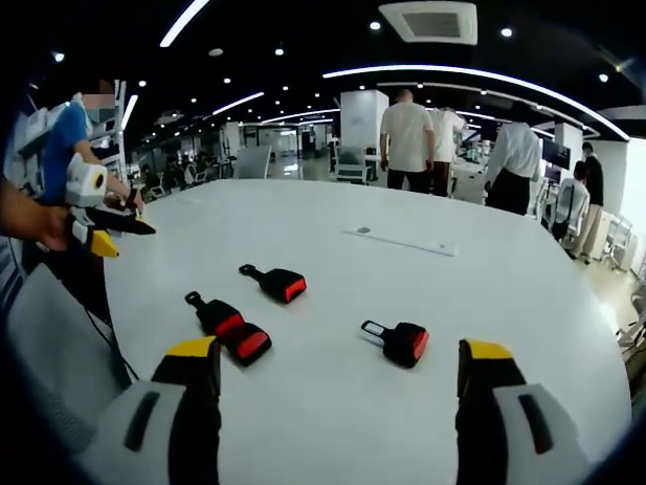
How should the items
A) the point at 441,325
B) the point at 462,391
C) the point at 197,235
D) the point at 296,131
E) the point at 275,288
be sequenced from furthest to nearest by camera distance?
the point at 296,131, the point at 197,235, the point at 275,288, the point at 441,325, the point at 462,391

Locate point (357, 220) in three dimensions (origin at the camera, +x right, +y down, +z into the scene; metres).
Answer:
(0.107, -0.068, 0.679)

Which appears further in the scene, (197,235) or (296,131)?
(296,131)

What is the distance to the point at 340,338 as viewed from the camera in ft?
0.897

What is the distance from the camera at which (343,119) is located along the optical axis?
483.8 centimetres

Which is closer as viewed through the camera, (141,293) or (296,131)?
(141,293)

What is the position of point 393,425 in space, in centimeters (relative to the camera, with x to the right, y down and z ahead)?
(6.9, 18.3, 15.6)

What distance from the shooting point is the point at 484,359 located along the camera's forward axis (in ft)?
0.231

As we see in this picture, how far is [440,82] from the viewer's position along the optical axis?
3.453 m

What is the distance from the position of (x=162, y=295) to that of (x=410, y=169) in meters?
2.240

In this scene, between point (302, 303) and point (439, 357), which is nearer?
point (439, 357)

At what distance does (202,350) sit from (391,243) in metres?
0.494

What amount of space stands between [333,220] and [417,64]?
432.6 centimetres

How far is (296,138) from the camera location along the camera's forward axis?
5921 mm

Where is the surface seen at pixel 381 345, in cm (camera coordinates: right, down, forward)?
(7.6, 13.3, 25.9)

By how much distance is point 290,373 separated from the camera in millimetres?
225

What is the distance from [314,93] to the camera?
5056 mm

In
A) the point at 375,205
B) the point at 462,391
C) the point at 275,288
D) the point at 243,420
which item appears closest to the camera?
the point at 462,391

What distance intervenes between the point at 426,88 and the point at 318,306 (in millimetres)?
5863

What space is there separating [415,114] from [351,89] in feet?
12.308

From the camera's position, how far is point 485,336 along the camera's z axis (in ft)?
0.779

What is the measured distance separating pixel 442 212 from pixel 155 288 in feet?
3.033

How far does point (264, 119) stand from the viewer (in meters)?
6.106
